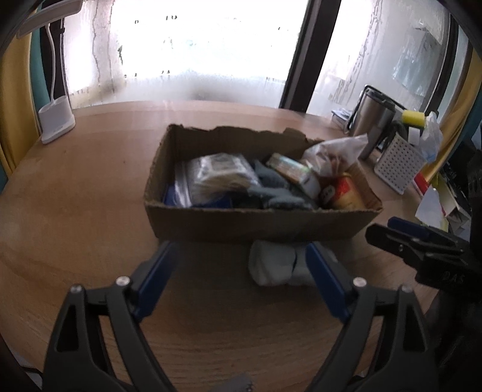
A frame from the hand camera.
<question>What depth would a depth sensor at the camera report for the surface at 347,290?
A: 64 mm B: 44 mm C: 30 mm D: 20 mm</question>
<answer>A</answer>
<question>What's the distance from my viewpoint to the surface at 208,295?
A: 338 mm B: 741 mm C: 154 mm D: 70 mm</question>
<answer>C</answer>
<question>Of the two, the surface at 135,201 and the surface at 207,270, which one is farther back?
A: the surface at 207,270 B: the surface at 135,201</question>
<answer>B</answer>
